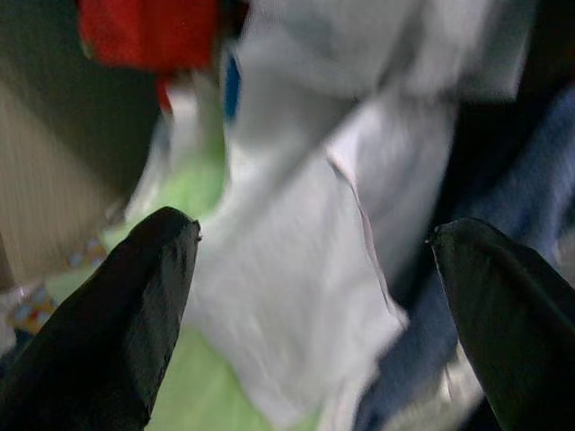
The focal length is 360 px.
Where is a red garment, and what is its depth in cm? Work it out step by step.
Pixel: (150, 35)
Edges: (81, 35), (214, 35)
Apparent size = 214 - 81 = 133 px
True size ~ 6.8 cm
Distance from the camera = focal length * true size / apparent size = 360 * 6.8 / 133 = 18.4 cm
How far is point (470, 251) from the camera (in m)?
0.084
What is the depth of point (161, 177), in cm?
28.1
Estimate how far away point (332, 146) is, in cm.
19.5
